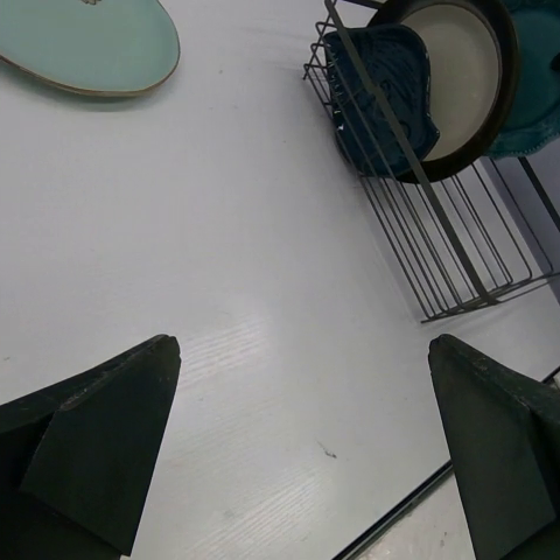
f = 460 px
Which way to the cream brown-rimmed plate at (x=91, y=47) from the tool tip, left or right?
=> left
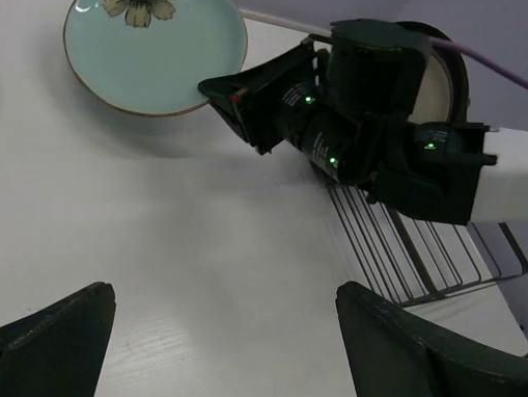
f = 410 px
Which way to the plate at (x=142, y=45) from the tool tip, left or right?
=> left
